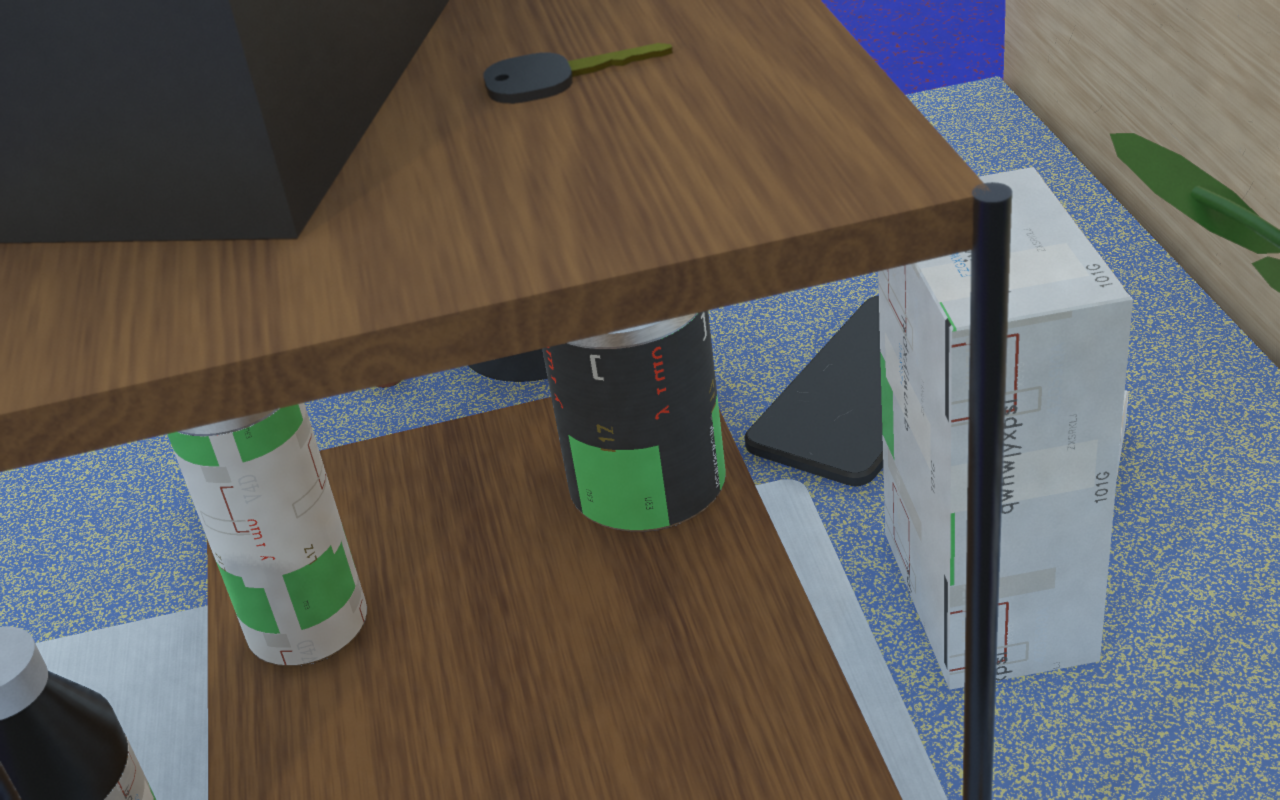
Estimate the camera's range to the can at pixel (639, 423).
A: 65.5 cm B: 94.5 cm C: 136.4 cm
A: 65.5 cm
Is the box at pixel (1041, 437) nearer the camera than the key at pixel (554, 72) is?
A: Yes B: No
B: No
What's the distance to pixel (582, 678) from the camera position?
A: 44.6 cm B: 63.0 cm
B: 63.0 cm
